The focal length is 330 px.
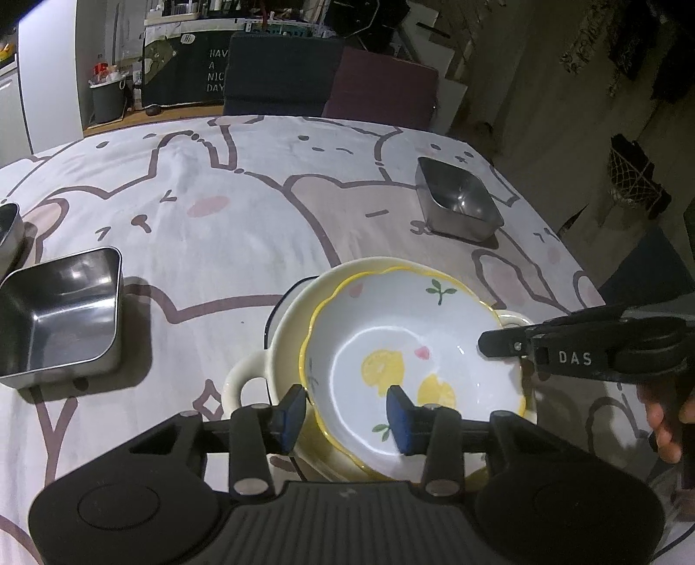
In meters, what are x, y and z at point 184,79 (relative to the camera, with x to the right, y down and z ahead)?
(-0.956, -1.408, 1.355)

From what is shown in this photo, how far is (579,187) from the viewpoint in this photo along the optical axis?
72.49 inches

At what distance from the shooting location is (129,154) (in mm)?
352

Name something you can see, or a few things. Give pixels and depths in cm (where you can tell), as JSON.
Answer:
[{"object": "cream two-handled bowl", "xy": [247, 378], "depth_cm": 16.1}, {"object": "white dark-rimmed plate", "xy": [282, 300]}, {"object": "white lemon-print bowl", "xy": [412, 347], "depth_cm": 22.7}]

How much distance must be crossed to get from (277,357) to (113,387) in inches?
5.51

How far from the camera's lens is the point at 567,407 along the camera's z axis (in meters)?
0.278

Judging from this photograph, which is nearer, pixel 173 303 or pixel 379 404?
pixel 379 404

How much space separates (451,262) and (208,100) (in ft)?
6.502

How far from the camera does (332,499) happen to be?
57mm

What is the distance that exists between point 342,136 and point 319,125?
0.052 m

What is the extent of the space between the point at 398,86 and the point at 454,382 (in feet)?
6.622

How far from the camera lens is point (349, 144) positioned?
1.574 feet

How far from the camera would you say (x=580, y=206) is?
187.2cm

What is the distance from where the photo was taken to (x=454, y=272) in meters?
0.347

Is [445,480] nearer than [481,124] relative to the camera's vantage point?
Yes

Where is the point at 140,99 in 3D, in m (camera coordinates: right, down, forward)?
(-1.277, -1.356, 1.362)

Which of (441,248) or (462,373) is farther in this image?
(441,248)

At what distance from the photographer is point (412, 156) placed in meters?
0.511
